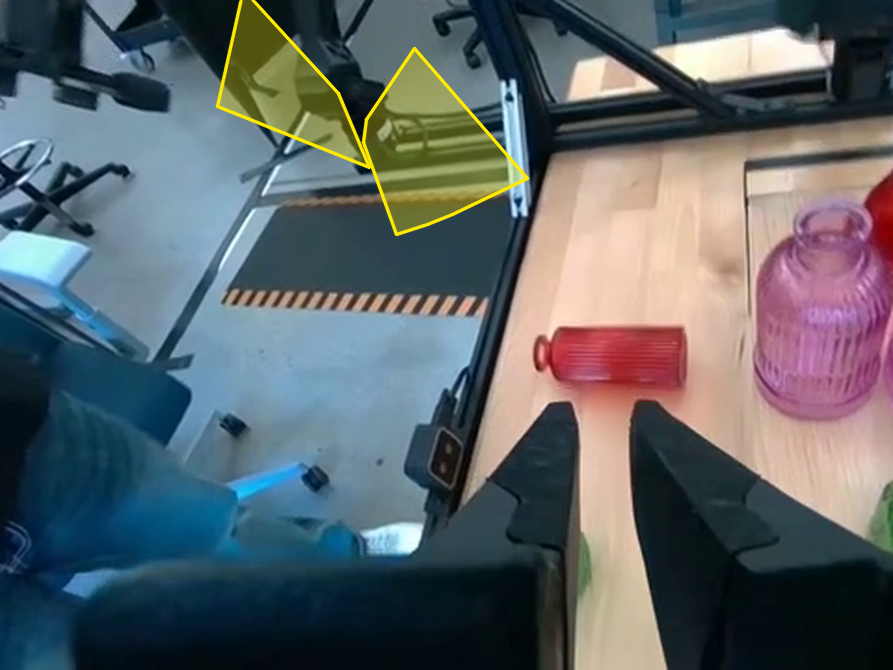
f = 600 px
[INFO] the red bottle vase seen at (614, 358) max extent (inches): 5.5
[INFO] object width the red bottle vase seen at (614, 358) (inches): 1.9
